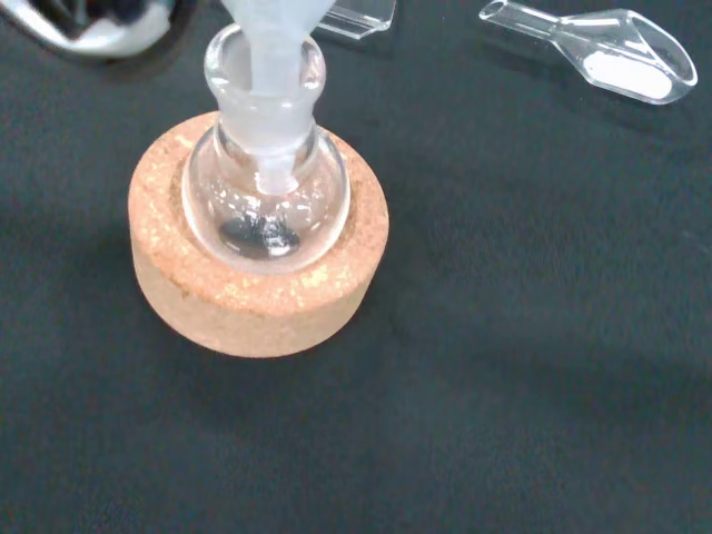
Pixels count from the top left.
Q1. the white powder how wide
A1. 1.4 centimetres or so.

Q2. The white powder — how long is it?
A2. I make the white powder about 4.3 centimetres.

